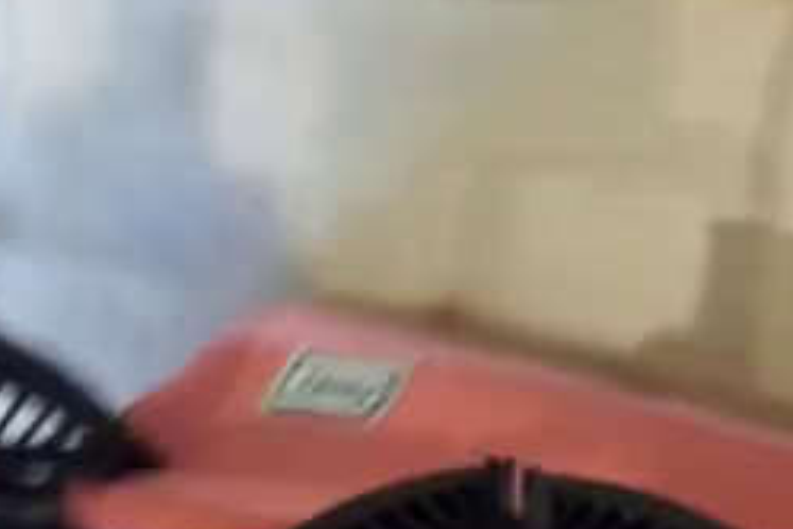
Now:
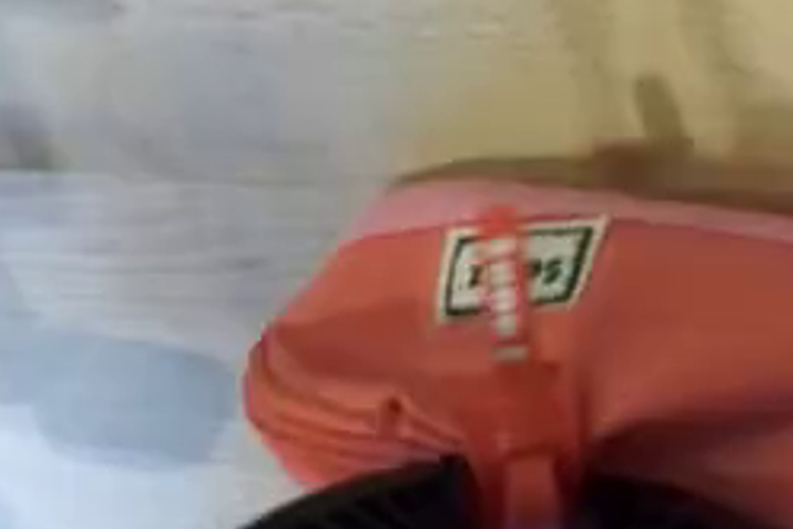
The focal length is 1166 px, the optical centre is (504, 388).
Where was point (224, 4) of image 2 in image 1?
[162, 142]
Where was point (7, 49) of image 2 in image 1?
out of view
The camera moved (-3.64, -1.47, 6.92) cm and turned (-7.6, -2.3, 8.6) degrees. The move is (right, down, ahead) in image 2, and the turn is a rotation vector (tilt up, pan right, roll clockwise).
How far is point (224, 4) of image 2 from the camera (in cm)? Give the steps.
Match in image 1: (162, 142)
Lens distortion: small
Corrected for the turn = (162, 142) rotated by (7.6, 2.3, -8.6) degrees = (156, 32)
Parallax in x = 156 - 224 = -68 px
Pixels from centre = 156 - 504 = -348 px
Depth = (focal length * move right - pixels from centre * move ahead) / parallax = (1166 * (-3.64) - (-348) * 6.92) / (-68) = (-4244.24 - (-2408.16)) / (-68) = -1836.08 / (-68) = 27.0 cm
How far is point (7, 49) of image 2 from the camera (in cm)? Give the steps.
Match in image 1: out of view, so can't triangulate
Depth by eye ≈ 30.7 cm
